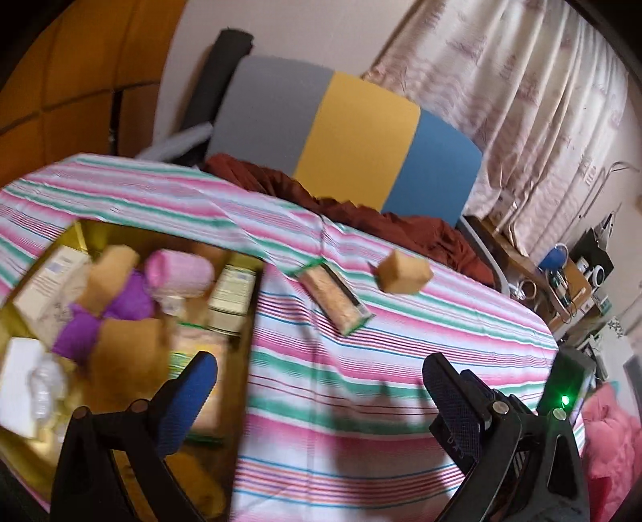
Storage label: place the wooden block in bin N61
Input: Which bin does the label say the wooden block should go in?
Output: Bin N61
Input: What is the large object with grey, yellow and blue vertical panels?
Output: It is the back of a chair.
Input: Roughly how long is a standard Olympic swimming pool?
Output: An Olympic swimming pool is 50 metres long.
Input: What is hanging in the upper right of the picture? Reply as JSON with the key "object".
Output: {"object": "curtain"}
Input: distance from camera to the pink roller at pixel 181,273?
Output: Approximately 0.204 meters
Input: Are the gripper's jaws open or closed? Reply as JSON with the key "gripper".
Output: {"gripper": "open"}
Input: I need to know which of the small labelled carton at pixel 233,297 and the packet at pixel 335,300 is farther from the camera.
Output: The packet
